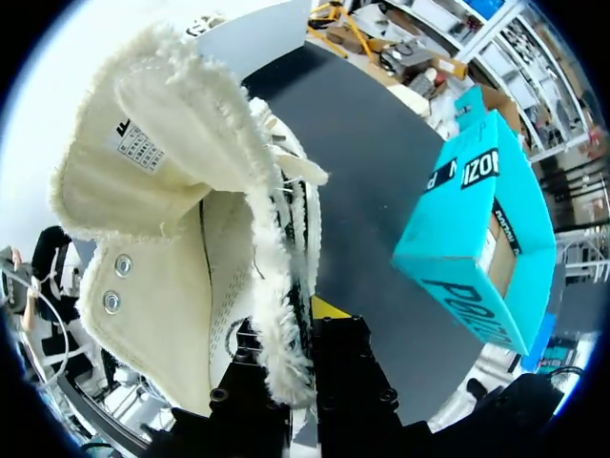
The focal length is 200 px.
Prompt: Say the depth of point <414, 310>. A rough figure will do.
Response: 27 cm

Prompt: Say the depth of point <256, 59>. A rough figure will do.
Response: 27 cm

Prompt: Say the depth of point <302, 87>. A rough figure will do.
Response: 30 cm

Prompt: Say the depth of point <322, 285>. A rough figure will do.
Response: 26 cm

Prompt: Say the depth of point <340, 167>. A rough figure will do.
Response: 29 cm

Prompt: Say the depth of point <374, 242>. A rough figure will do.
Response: 28 cm

